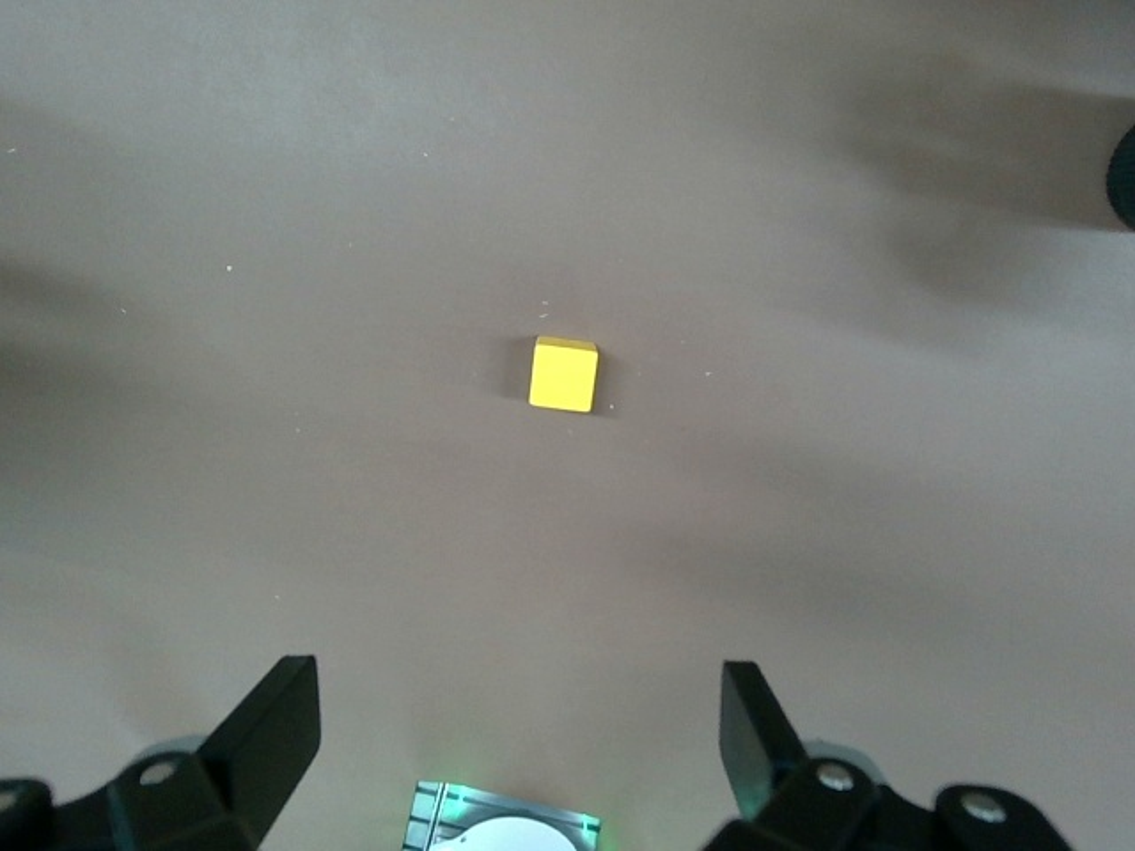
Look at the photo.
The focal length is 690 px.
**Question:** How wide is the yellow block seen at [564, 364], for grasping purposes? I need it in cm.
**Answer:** 5.0

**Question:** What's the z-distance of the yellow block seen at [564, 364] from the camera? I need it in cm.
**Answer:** 53.6

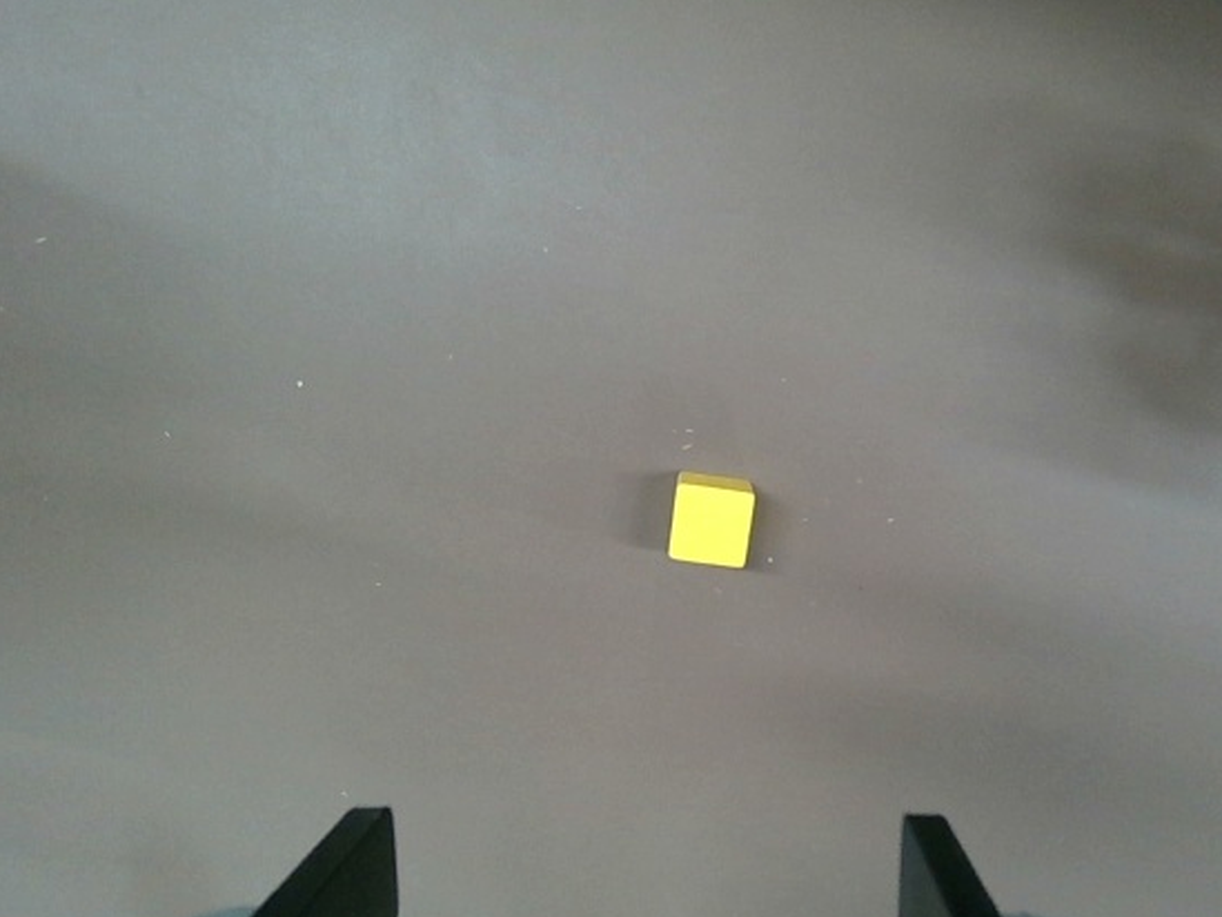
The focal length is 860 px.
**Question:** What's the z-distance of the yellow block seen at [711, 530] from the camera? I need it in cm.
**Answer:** 54.5

